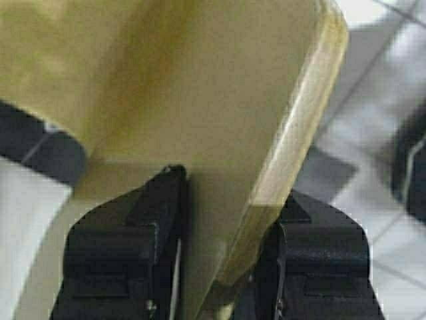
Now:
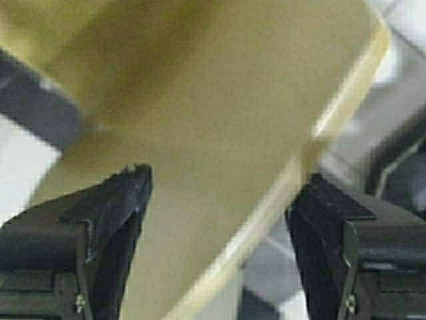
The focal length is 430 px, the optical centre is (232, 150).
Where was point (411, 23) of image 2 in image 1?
out of view
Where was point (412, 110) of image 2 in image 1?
out of view
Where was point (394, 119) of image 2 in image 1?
out of view
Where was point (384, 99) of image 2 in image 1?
out of view
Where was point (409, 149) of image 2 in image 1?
out of view
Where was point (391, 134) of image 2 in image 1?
out of view
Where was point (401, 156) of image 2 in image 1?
out of view
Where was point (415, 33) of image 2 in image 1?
out of view
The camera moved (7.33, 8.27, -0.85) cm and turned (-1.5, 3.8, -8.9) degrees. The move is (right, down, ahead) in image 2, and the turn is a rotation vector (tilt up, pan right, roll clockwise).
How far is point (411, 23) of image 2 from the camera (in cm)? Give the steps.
Same point in image 1: out of view, so can't triangulate
Depth ≈ 81.9 cm
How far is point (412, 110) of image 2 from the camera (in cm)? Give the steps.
Same point in image 1: out of view, so can't triangulate
Depth ≈ 92.5 cm
